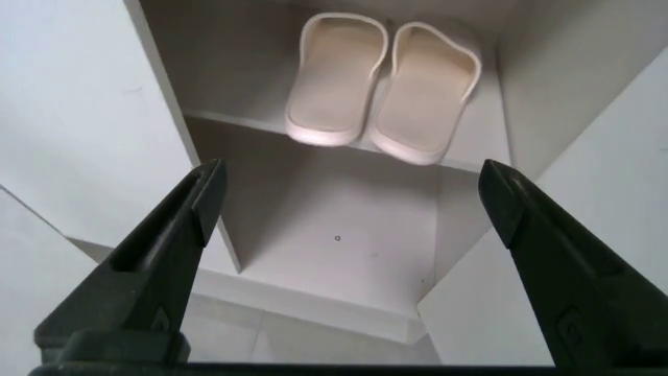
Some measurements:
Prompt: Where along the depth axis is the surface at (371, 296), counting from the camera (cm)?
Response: 43.9 centimetres.

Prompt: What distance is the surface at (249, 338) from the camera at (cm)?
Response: 53.7 centimetres.

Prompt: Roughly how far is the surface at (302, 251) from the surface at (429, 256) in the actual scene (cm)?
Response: 17.4 centimetres.

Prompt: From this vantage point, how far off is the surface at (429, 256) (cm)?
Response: 46.4 centimetres.

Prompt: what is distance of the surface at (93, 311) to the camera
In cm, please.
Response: 6.5 centimetres.

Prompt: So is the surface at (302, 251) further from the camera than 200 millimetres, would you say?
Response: Yes.

